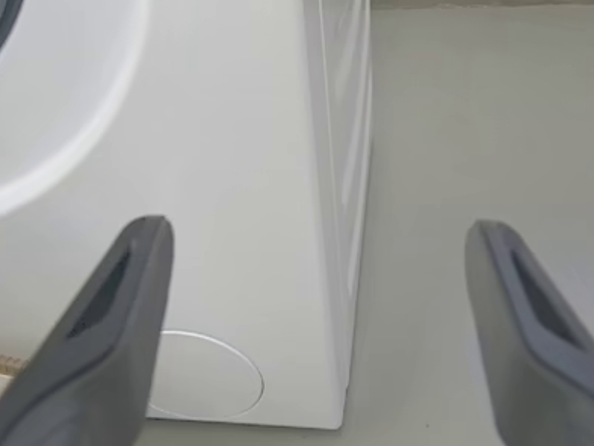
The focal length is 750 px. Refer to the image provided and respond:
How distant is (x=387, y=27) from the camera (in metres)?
1.035

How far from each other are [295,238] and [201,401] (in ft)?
0.605

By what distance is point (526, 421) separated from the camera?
0.090 m

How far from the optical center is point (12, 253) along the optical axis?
0.473 m

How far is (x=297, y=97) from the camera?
0.365 m

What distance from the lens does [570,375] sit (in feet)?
0.274

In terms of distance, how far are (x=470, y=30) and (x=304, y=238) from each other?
685 mm

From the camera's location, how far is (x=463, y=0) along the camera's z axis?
1.062m

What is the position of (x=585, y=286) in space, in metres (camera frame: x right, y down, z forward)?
(0.249, 0.053, 0.663)

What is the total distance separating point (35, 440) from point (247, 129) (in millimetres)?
318

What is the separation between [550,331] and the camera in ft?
0.294

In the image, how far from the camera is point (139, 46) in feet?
1.172

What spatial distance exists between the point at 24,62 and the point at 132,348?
0.351 meters

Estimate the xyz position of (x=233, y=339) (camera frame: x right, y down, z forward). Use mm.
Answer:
(-41, 74, 501)

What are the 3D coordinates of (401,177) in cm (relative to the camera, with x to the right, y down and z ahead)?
(10.9, -4.8, 79.0)

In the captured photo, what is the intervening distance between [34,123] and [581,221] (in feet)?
1.707

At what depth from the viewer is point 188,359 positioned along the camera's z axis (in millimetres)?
522
